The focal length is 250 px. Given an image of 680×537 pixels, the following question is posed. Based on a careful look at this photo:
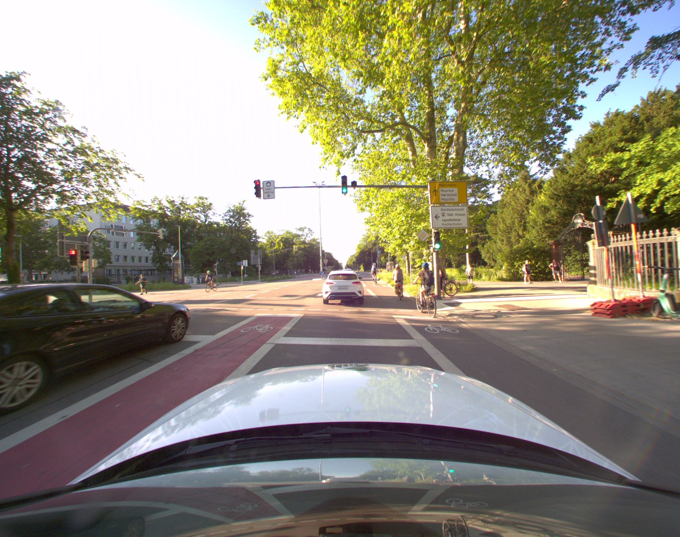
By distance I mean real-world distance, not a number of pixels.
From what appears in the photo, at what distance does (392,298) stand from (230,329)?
26.9ft

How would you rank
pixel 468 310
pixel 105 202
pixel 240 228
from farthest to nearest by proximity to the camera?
pixel 240 228 > pixel 105 202 > pixel 468 310

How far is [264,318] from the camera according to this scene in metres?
8.20

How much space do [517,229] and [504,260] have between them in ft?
62.0

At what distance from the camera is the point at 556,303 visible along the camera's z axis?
8.41m

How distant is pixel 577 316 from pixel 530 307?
165 centimetres

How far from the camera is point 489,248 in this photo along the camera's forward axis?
47718 mm

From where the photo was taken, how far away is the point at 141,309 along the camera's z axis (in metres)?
4.80

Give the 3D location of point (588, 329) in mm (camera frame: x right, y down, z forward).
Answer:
(5233, 1325, 5470)

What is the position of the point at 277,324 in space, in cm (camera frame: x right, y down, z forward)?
(-192, 162, 727)

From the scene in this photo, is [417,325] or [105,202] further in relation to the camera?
[105,202]

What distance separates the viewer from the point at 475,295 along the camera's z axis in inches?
477

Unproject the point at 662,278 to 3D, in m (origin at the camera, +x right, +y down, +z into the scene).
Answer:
(6.98, 0.24, 5.59)

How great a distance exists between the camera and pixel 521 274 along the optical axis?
2134cm

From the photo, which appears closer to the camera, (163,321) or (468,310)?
(163,321)

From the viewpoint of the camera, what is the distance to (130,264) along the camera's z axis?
204ft

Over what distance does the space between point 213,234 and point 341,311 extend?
52.0 meters

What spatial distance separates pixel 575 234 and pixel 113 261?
8196 cm

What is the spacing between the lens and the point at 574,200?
940 inches

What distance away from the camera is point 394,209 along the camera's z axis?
13979mm

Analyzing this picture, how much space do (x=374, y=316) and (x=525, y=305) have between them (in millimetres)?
5205

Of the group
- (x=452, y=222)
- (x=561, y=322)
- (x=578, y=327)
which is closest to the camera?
(x=578, y=327)

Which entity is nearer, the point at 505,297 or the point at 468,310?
the point at 468,310
